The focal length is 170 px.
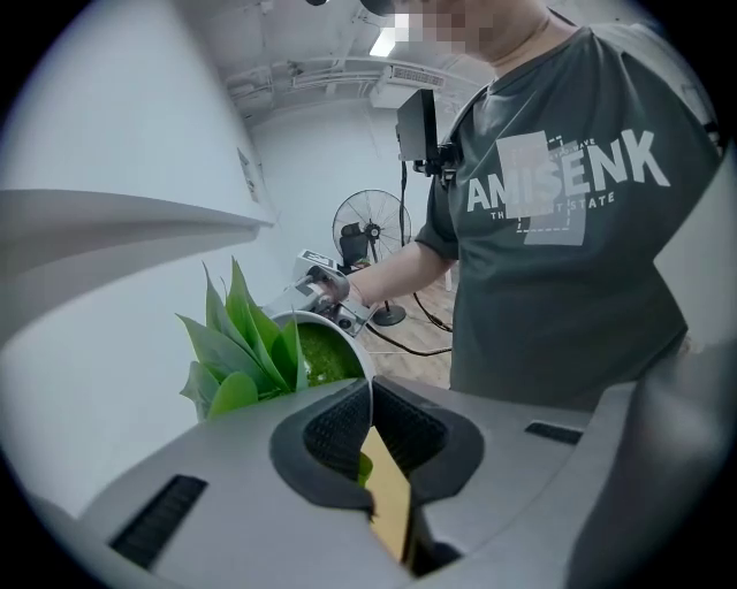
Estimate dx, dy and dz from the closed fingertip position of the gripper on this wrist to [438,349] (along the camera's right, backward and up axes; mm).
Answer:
(604, -1336, -446)

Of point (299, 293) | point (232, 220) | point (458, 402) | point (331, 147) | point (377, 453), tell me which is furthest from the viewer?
point (331, 147)

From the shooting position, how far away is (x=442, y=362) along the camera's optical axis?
1.305 metres

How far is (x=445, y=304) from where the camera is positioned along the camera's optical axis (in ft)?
6.657

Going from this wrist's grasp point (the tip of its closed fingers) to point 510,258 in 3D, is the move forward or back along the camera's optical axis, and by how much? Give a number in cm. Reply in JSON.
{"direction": "forward", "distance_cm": 2.9}

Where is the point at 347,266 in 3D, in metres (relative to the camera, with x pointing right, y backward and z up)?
(-0.296, -2.270, 0.359)

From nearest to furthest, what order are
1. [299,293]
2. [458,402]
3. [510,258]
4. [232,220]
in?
[458,402], [510,258], [299,293], [232,220]

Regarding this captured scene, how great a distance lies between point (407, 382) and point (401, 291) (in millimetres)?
233

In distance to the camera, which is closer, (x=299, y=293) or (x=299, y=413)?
(x=299, y=413)

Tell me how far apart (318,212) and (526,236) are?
2.433 meters

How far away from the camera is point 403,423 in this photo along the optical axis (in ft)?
0.248

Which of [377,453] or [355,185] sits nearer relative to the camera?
[377,453]

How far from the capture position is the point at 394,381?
0.098m

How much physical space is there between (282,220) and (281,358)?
2.491m

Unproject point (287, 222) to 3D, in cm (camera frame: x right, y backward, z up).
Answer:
(-110.4, -211.1, 95.4)

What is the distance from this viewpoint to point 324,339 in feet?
0.400

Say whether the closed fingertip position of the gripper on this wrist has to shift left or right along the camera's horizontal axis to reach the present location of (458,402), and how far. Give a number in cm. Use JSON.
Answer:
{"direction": "right", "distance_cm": 3.3}

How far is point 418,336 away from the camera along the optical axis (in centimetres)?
165.7

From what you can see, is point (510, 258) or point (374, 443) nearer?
point (510, 258)

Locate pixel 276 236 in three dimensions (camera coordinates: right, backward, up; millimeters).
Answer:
(-1238, -2101, 764)

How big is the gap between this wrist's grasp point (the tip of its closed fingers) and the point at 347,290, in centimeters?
16.4

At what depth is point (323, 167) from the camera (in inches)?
78.79

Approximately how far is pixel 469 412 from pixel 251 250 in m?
1.784

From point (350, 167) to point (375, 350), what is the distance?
2.360 meters

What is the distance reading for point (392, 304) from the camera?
2.312 metres

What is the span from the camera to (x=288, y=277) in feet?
7.089

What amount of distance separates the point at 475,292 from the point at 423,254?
14.6 cm
